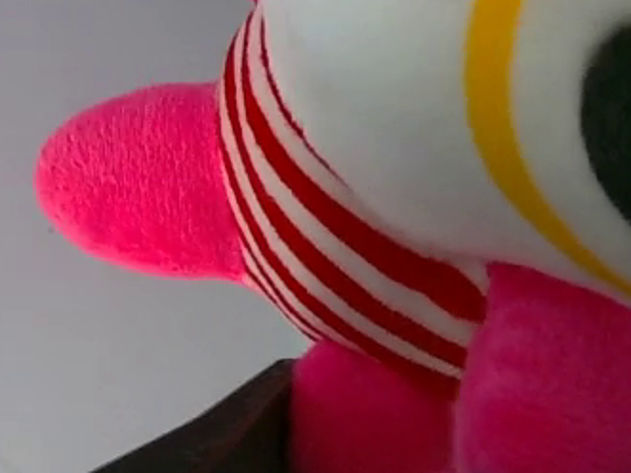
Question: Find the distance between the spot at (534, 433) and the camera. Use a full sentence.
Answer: The camera's distance to the spot at (534, 433) comes out to 7.8 cm.

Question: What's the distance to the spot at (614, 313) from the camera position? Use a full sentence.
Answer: The scene depth at the spot at (614, 313) is 8.0 cm.

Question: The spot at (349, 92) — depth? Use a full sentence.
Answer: From where the picture was taken, the spot at (349, 92) is about 7.8 cm away.

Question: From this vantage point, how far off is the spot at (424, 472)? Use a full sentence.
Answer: The range from the camera to the spot at (424, 472) is 10.8 cm.

